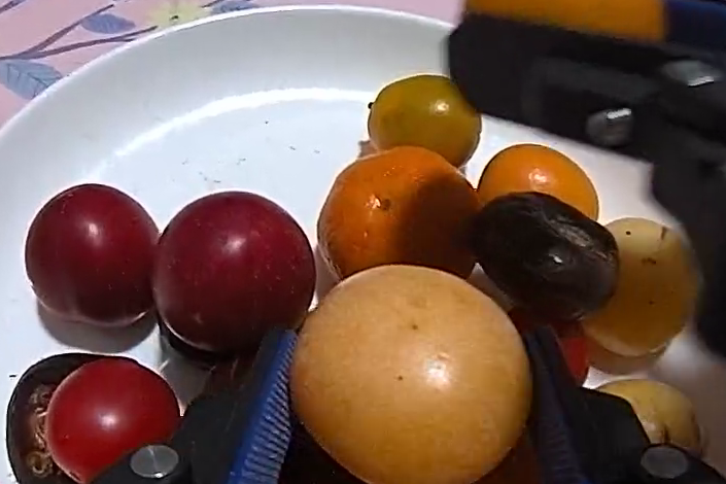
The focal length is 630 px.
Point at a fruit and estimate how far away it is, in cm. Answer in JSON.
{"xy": [408, 365], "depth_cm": 10.0}
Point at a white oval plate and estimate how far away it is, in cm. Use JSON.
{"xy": [253, 100], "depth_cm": 23.1}
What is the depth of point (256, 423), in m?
0.087
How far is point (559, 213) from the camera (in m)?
0.161
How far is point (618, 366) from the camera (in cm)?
18.8
